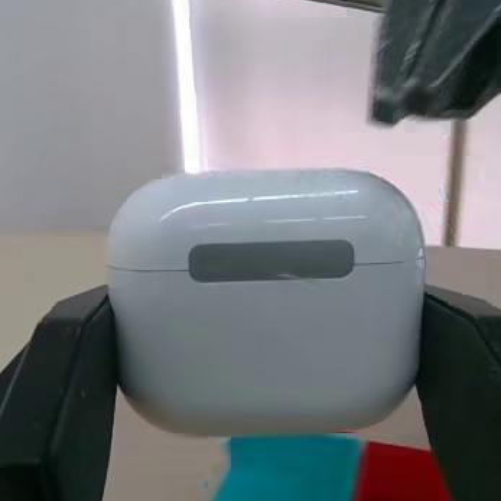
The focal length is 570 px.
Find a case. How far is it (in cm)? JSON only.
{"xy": [267, 303], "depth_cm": 8.7}
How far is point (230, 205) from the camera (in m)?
0.08
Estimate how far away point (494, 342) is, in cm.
7.3
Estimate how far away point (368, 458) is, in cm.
28.0
